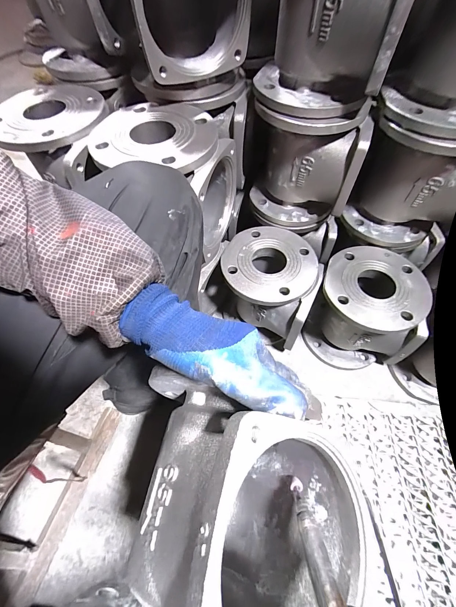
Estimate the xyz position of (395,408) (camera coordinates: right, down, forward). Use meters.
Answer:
(0.229, 0.143, 0.385)

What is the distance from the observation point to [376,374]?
60.6 centimetres

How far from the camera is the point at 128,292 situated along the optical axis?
0.700 feet

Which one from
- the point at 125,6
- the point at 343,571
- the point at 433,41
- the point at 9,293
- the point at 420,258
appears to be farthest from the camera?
the point at 420,258

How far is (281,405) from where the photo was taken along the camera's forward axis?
20.7cm

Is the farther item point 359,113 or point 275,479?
point 359,113

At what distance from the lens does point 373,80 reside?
33.9cm

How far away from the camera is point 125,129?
0.402 meters

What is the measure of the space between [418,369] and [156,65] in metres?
0.693

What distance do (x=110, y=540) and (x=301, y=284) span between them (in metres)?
0.543

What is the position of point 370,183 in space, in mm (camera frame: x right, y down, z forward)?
(262, -221, 521)

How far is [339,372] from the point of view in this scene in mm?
617

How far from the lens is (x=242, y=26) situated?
400 mm

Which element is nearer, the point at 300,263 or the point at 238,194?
the point at 300,263

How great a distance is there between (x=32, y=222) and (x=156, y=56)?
12.05 inches

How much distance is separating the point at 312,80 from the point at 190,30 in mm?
258

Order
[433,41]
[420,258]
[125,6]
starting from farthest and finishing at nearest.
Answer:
[420,258]
[125,6]
[433,41]

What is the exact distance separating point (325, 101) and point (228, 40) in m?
0.169

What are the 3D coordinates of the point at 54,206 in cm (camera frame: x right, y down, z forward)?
(-14.6, -8.2, 23.8)

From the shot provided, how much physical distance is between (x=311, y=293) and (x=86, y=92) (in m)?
0.508

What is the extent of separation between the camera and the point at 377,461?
1.175 feet

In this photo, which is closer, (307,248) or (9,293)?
(9,293)

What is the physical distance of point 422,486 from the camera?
34.3cm
